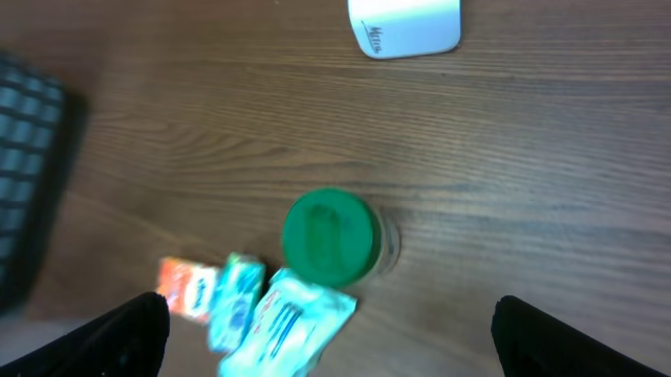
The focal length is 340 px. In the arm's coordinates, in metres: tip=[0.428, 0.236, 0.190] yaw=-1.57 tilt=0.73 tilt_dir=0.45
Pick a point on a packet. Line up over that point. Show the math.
Packet: pixel (304, 310)
Spot straight below the gripper: (421, 280)
Offset right in the picture ≈ -0.092 m
Offset up in the picture ≈ -0.025 m
Picture right, in the arm's axes = (cos(yaw), sin(yaw)) = (cos(-1.57), sin(-1.57)) = (0.001, -1.000)
Picture up, in the arm's axes = (-sin(yaw), cos(yaw)) = (1.000, 0.001)
Move = offset right * picture right + offset up * picture up = -0.092 * (0.001, -1.000) + (-0.025) * (1.000, 0.001) = (-0.025, 0.092) m
Goal = tip + move = (0.428, 0.236) + (-0.025, 0.092) = (0.403, 0.328) m
Distance to move = sqrt((-0.025)^2 + 0.092^2) = 0.095 m
Lined up to begin with (within 0.02 m)? 0.095 >= 0.02, so no
